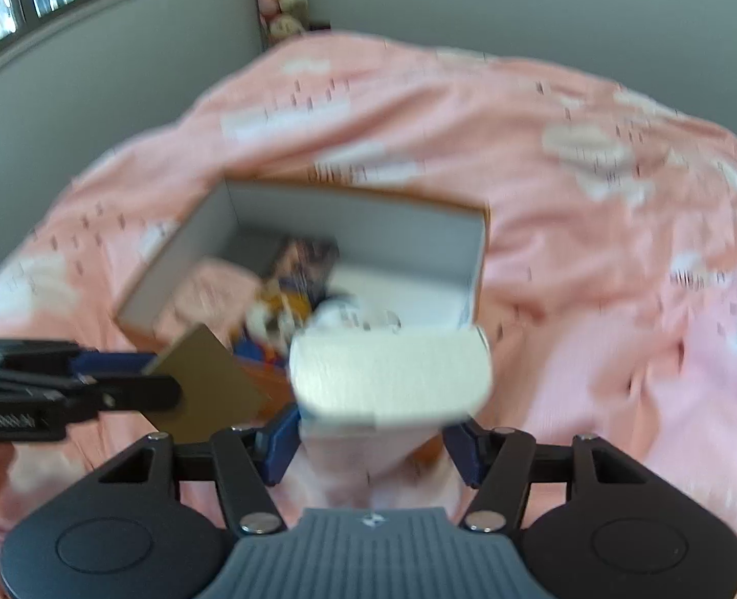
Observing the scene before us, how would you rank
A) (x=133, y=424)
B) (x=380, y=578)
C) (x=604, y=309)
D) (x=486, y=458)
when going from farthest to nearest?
(x=604, y=309) → (x=133, y=424) → (x=486, y=458) → (x=380, y=578)

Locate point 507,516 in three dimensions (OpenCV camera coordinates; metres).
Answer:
(0.025, 0.038, 0.057)

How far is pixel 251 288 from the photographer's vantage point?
376 millimetres

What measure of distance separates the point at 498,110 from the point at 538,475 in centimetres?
55.1

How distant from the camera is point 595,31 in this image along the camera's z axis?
124.4 centimetres

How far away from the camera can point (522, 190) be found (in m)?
0.452

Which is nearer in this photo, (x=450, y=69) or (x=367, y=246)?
(x=367, y=246)

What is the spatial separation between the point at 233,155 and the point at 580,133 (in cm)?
54.6

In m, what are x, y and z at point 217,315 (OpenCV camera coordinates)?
(-0.148, 0.015, 0.357)

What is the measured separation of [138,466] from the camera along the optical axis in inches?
2.84

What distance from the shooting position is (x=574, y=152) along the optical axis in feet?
1.659

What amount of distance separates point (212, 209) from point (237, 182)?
0.140 ft

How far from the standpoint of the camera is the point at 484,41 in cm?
155.5

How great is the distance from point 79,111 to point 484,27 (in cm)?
184.9

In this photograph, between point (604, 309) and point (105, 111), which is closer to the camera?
point (604, 309)

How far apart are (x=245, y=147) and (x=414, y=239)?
31.5 cm

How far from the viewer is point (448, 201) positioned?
360 millimetres

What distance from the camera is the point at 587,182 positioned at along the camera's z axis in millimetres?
494

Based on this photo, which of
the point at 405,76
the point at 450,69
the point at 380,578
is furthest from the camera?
the point at 450,69

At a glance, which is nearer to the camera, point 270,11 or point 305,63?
point 305,63

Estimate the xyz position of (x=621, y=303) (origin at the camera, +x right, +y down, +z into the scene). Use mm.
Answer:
(312, 1, 401)

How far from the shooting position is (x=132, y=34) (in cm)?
108.1

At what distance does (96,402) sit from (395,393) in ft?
0.450
